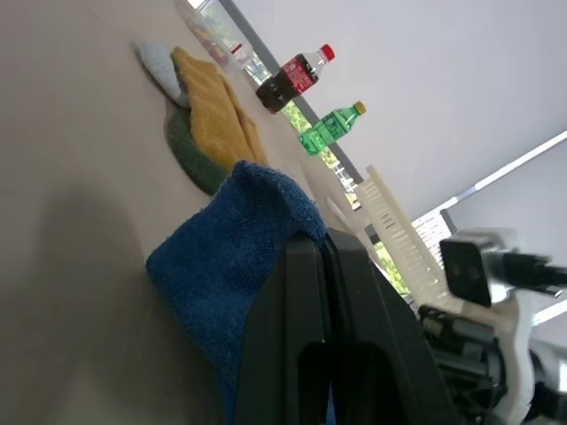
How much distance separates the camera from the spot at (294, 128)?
That's 0.793 meters.
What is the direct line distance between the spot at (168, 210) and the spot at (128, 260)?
Roughly 0.050 meters.
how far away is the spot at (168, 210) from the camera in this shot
Depth: 0.180 meters.
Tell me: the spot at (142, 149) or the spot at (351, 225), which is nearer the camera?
Pretty sure it's the spot at (142, 149).
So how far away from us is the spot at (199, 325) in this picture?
Maybe 0.122 meters.
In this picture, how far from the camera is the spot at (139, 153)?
Its depth is about 0.187 meters.
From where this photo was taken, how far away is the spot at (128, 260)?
It's about 0.135 meters away.
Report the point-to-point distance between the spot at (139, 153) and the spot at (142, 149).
0.005 meters or so.
